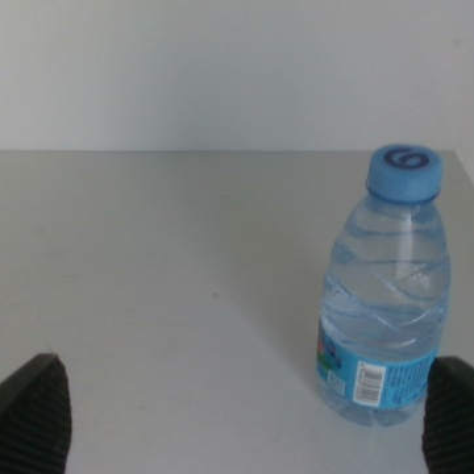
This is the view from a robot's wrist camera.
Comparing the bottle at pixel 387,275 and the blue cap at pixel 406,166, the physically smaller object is the blue cap.
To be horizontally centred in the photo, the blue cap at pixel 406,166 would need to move left.
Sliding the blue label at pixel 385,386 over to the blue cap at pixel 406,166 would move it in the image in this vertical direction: up.
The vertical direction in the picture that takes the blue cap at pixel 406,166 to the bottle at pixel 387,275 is down.
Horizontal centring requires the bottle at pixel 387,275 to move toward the left.
